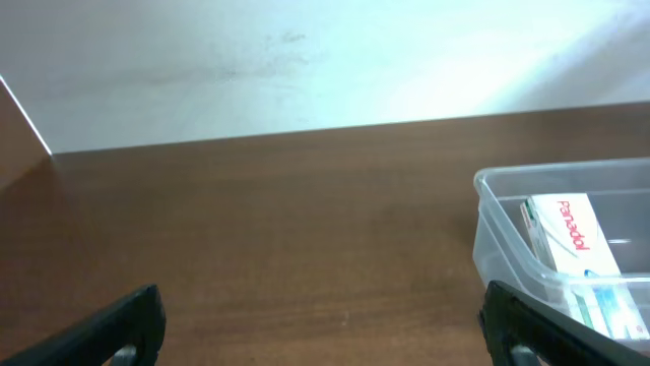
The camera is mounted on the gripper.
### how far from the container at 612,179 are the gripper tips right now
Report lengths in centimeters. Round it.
34 cm

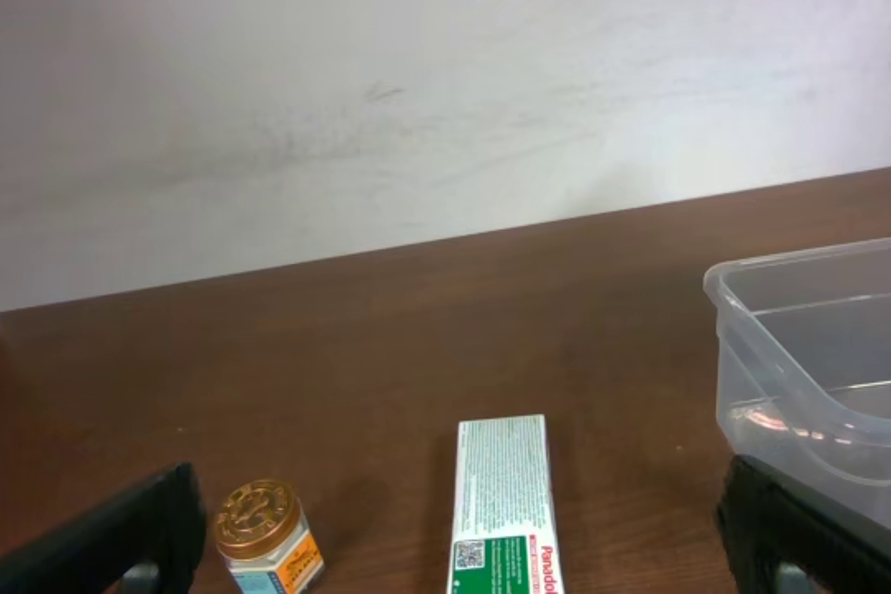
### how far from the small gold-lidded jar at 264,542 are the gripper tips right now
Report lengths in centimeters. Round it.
18 cm

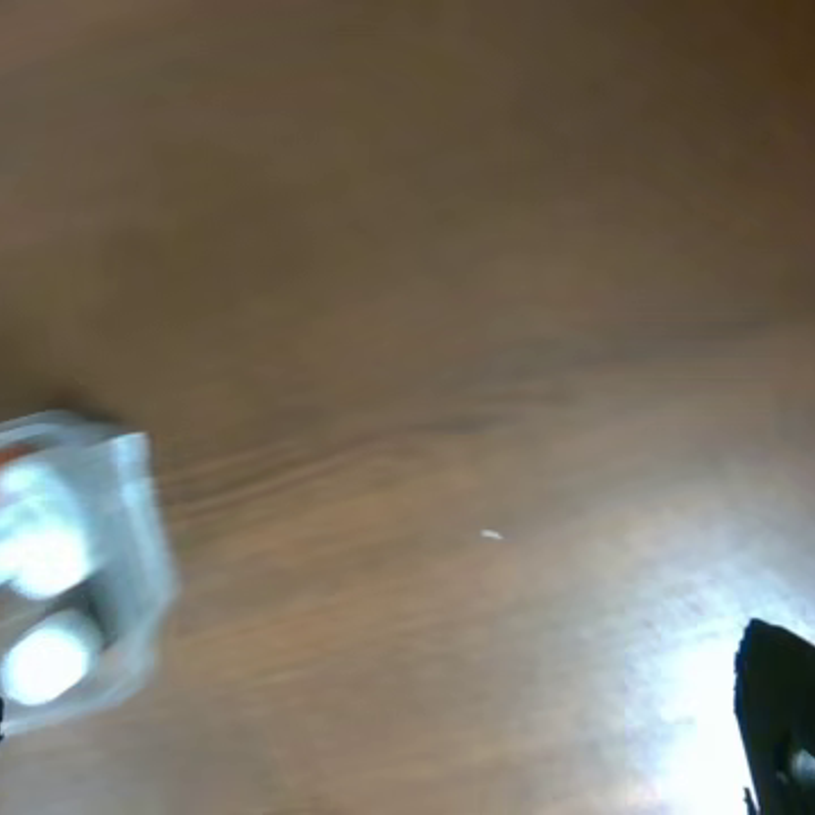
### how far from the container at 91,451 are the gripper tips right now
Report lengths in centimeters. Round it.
30 cm

